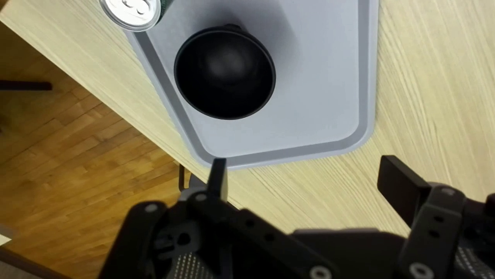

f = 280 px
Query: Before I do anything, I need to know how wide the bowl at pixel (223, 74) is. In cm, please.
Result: 12.1
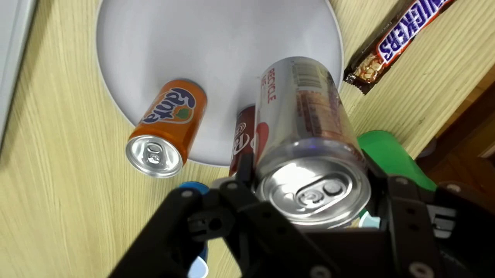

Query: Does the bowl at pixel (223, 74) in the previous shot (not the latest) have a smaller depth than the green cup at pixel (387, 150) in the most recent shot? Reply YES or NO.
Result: NO
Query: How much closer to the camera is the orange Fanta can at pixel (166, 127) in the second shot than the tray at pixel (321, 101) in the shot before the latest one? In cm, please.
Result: 16.9
